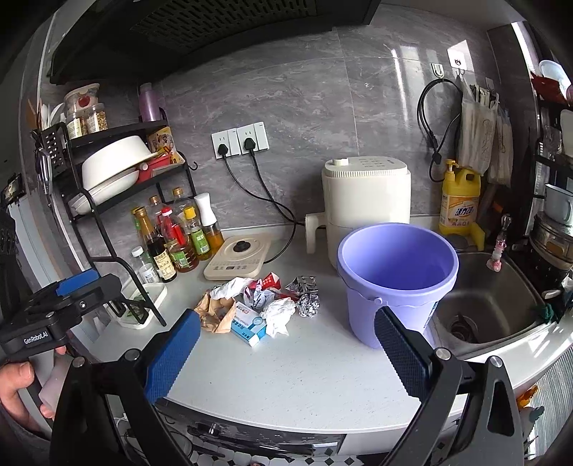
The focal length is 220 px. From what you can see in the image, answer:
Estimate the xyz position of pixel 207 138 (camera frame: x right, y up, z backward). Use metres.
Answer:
(-0.250, 0.338, -0.610)

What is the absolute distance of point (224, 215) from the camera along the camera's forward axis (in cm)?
74.6

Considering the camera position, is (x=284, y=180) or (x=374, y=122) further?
(x=284, y=180)

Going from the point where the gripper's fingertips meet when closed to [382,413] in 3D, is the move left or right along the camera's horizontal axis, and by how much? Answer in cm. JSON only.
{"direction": "right", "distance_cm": 14.0}

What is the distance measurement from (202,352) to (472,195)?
827 millimetres

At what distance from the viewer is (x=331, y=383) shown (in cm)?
29.9

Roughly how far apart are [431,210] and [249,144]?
61.4 cm

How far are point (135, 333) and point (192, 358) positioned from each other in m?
0.21

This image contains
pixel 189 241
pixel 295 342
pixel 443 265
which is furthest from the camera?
pixel 189 241

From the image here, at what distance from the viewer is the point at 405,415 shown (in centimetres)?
21.4

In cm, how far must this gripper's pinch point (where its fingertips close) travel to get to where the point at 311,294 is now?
32.3

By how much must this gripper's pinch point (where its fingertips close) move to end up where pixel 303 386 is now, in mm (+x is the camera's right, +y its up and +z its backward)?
(26, -191, -173)

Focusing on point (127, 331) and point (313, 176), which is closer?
point (127, 331)

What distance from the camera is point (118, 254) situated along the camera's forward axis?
1.764 feet

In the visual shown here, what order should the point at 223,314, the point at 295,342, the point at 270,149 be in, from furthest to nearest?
the point at 270,149 > the point at 223,314 > the point at 295,342

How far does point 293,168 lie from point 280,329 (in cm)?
45.1

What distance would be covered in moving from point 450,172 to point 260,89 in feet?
1.96

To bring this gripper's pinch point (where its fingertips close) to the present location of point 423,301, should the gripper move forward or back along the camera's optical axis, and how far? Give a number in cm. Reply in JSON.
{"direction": "forward", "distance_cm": 9.4}

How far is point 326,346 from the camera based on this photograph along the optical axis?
0.36 m

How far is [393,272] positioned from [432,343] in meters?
0.17

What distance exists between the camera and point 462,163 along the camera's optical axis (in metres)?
0.45

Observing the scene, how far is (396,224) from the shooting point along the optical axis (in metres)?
0.37

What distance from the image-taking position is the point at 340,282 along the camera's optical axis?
1.670ft

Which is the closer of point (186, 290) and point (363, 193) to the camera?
point (363, 193)

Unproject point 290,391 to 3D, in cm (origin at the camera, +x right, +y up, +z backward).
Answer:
(0.6, -23.4, -29.8)

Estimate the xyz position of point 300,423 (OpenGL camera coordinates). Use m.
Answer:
(0.020, -0.262, -0.244)

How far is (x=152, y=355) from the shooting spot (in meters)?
0.07
